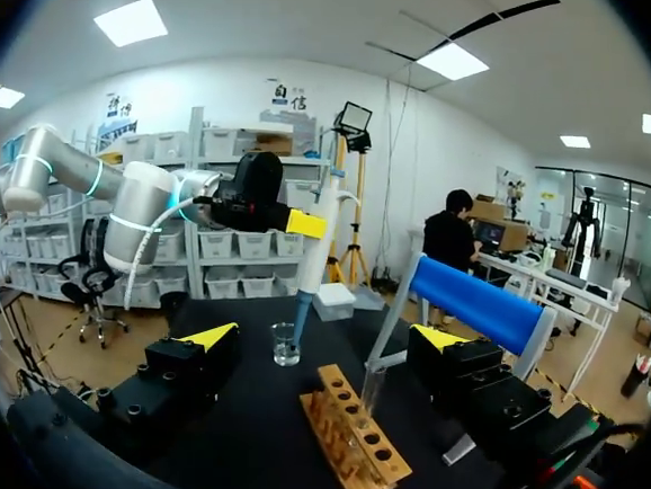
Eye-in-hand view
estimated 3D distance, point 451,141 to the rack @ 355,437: 11.8 feet
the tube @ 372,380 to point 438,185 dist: 10.6 feet
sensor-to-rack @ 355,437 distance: 0.8 feet
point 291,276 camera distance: 7.6 feet
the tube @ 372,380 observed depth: 0.7 feet
